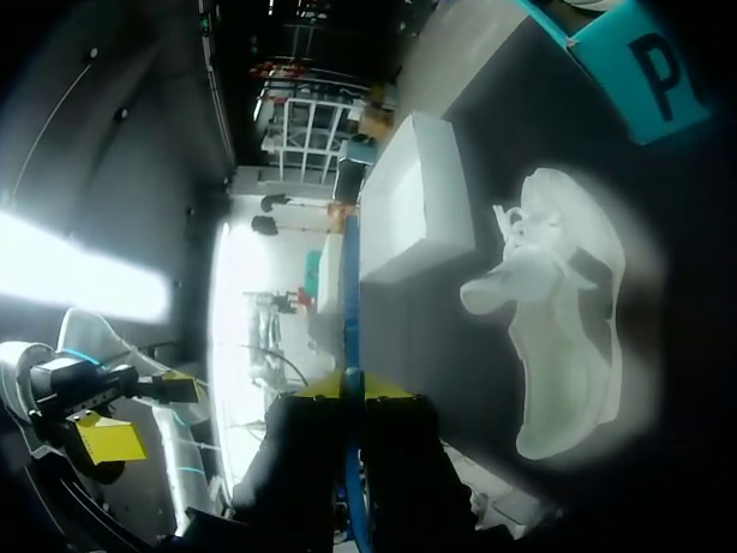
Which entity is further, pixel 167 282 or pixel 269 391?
pixel 167 282

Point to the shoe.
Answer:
[568, 312]

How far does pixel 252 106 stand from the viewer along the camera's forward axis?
3.60 metres

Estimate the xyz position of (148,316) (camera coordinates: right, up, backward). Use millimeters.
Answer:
(-3115, -566, -2559)

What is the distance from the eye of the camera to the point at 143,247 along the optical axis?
2.38m

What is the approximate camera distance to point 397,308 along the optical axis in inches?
27.46

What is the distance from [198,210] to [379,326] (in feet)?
15.90

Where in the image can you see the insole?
(354, 348)

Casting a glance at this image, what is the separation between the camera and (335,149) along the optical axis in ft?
12.59

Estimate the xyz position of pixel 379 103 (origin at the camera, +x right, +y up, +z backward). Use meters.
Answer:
(0.170, 2.180, -2.665)

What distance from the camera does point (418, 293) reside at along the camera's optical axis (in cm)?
59.3

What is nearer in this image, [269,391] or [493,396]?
[493,396]

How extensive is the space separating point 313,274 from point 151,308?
2915 millimetres

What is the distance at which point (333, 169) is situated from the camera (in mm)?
4717

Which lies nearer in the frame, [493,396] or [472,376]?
[493,396]

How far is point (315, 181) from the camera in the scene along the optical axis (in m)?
4.76

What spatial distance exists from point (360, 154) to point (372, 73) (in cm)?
128.7

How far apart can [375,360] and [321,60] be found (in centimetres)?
372.8

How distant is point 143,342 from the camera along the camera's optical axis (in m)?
2.39
